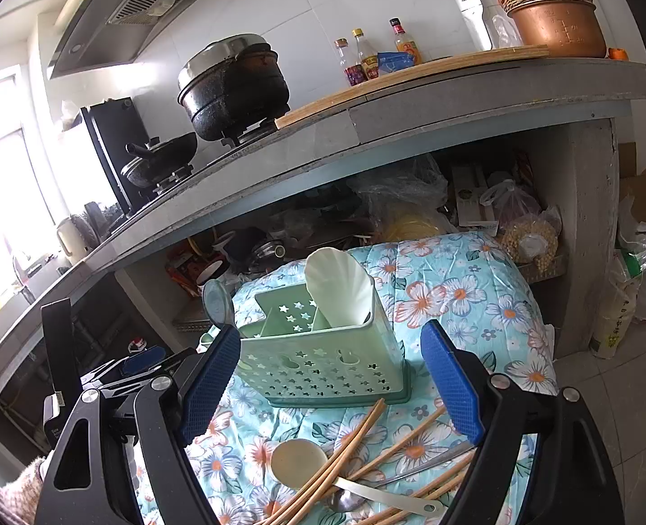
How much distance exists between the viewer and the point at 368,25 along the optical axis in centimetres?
64.9

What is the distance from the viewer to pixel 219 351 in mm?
98

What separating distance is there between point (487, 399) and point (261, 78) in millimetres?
685

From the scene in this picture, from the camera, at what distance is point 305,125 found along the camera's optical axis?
0.38 m

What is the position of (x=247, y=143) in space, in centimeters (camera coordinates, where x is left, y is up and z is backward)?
(14.9, 23.0, -49.2)

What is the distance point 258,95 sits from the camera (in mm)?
540

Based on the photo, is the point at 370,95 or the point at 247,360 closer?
the point at 247,360

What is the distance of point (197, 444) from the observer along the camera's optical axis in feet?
0.95

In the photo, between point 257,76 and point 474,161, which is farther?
point 474,161

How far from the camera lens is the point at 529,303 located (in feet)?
0.97

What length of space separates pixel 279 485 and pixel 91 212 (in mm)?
1555

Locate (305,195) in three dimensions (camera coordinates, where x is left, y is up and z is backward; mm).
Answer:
(58, 222, -906)

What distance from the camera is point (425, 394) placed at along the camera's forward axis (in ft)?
0.83

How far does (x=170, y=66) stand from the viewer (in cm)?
86.4

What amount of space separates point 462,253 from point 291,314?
0.906ft

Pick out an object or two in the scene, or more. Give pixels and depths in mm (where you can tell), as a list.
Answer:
- black cooking pot (232, 89): 508 mm
- beige ladle (298, 458): 230 mm
- cloth (461, 291): 335 mm
- metal spoon (347, 501)
- scoop (339, 289): 250 mm

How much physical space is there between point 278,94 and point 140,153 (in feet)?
1.33

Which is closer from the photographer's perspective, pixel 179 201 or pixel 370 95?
pixel 370 95
